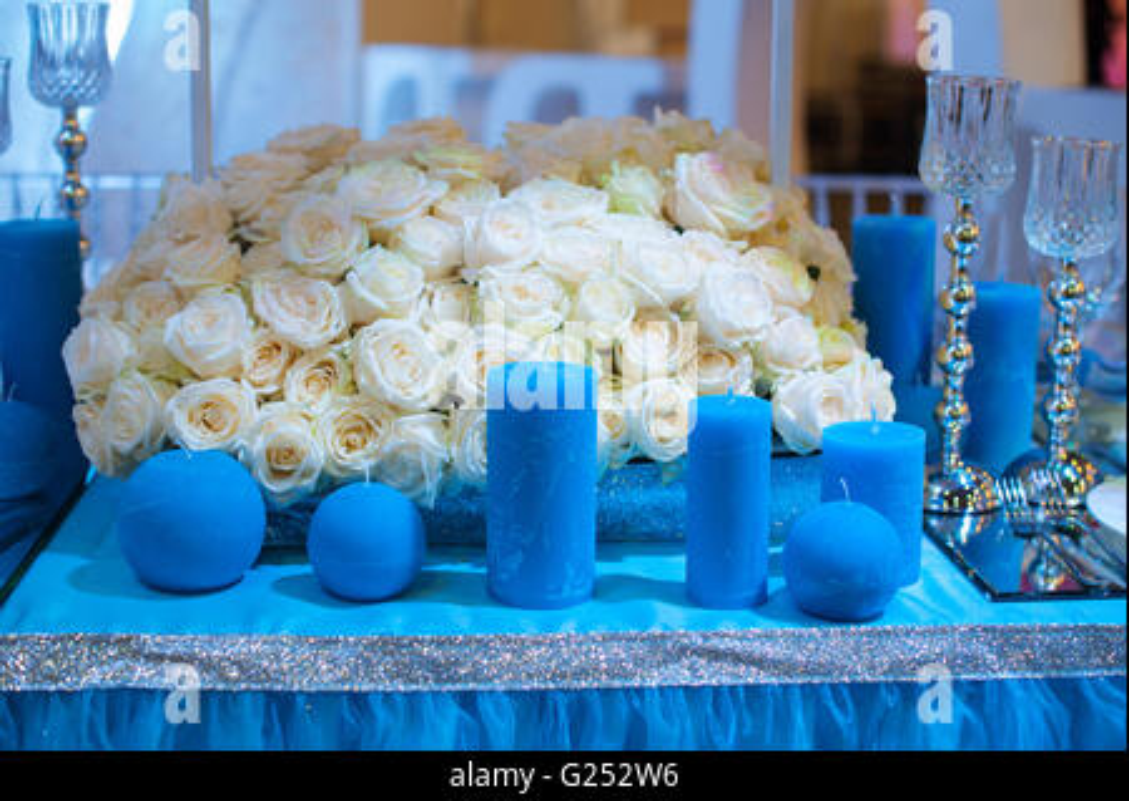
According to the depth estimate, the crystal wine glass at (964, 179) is one hundred thirty-eight centimetres from the camera.
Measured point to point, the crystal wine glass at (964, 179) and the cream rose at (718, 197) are seventeen centimetres apart.
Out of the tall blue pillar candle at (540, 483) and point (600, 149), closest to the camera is the tall blue pillar candle at (540, 483).
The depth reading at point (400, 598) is one hundred thirty centimetres.
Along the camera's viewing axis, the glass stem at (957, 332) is one hundred forty-two centimetres out.
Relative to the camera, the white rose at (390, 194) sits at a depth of one hundred thirty-nine centimetres.
